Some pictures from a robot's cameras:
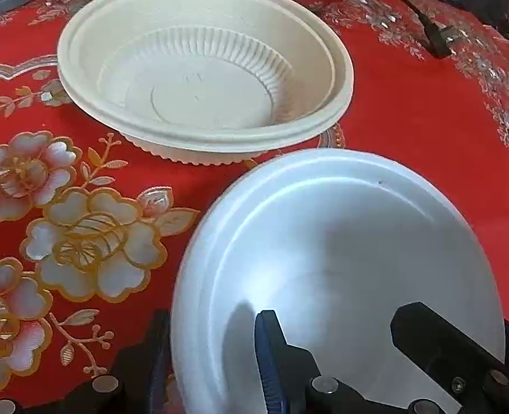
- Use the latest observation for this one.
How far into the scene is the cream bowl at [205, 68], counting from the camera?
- 20.3 centimeters
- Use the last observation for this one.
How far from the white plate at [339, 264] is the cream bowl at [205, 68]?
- 14.2 centimeters
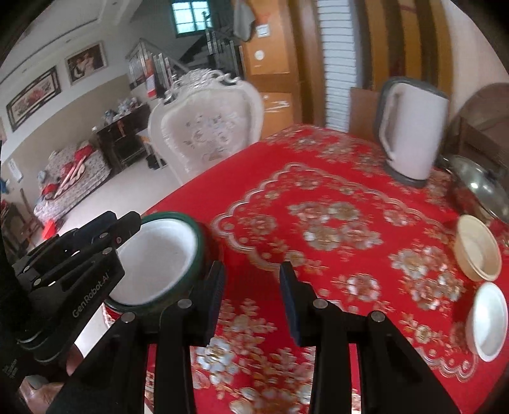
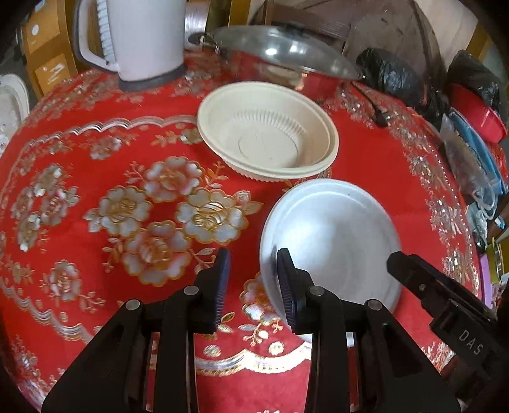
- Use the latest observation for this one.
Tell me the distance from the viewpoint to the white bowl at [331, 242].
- 16.3 centimeters
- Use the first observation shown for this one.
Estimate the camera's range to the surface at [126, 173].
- 15.6 centimeters
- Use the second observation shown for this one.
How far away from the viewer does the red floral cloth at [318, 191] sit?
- 38.1 centimeters
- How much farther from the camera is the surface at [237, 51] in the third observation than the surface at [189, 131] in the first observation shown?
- 8.0 centimeters
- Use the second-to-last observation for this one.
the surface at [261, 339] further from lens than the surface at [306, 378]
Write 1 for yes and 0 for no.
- 1
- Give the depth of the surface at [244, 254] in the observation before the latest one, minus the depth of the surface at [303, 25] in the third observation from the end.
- 11.6 centimeters
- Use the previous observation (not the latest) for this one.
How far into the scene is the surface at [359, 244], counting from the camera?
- 27.6 centimeters
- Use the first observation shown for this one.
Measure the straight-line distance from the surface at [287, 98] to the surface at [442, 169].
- 11.8 centimeters
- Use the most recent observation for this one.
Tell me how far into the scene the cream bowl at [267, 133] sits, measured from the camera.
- 23.1 centimeters
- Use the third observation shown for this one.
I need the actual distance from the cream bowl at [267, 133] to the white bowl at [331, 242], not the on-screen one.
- 14.9 centimeters
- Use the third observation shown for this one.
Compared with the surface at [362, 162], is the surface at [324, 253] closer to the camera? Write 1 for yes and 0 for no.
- 1
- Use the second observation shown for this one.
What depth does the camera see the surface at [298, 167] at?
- 45.6 centimeters
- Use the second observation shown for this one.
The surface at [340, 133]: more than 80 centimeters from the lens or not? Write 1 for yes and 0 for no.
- 0
